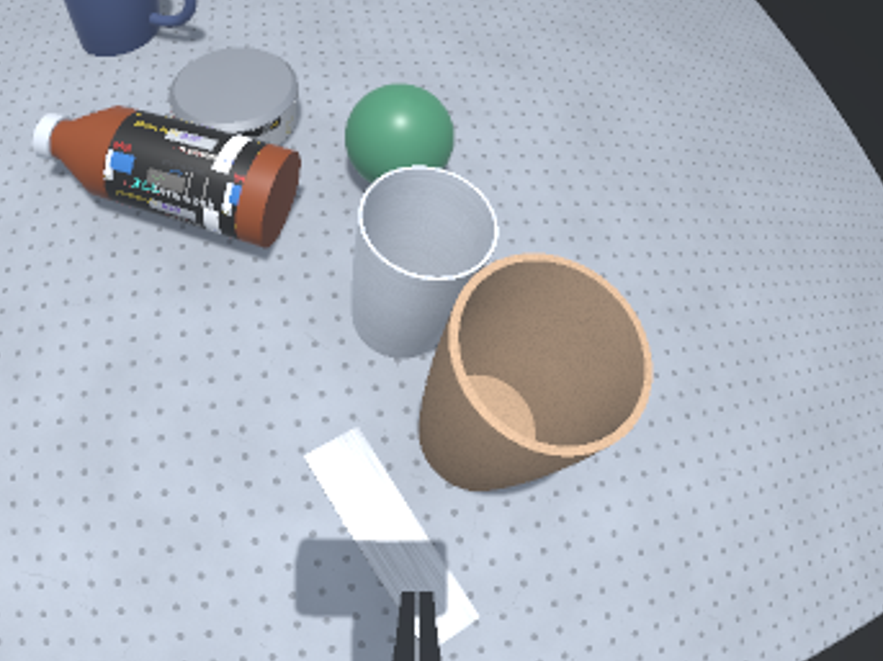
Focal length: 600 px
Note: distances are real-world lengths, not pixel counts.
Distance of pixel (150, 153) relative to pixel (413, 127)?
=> 5.7 inches
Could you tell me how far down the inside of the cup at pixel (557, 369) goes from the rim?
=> 4.1 inches
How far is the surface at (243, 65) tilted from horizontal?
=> 0°
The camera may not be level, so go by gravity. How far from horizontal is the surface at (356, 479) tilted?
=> 0°
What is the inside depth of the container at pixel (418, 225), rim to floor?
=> 3.5 inches
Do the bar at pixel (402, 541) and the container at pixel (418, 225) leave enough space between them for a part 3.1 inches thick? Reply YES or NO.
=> NO
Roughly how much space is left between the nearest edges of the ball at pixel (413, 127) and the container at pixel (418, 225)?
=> 1.7 inches
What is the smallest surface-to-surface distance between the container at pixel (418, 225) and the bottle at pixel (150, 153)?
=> 2.1 inches
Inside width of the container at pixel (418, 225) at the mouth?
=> 2.3 inches
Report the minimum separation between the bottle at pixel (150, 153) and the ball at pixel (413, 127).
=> 1.2 inches
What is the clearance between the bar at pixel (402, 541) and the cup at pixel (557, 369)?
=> 0.8 inches
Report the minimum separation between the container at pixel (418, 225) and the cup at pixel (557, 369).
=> 0.3 inches
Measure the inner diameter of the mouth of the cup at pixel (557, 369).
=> 2.9 inches
